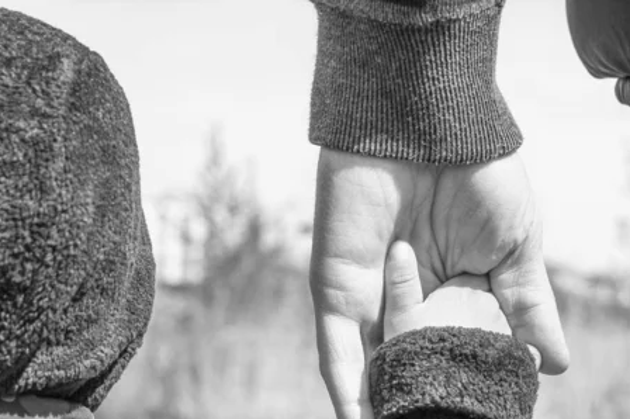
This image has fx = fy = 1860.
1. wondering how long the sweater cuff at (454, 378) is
Around 85 millimetres long.
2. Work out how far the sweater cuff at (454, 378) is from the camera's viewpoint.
About 932 millimetres.
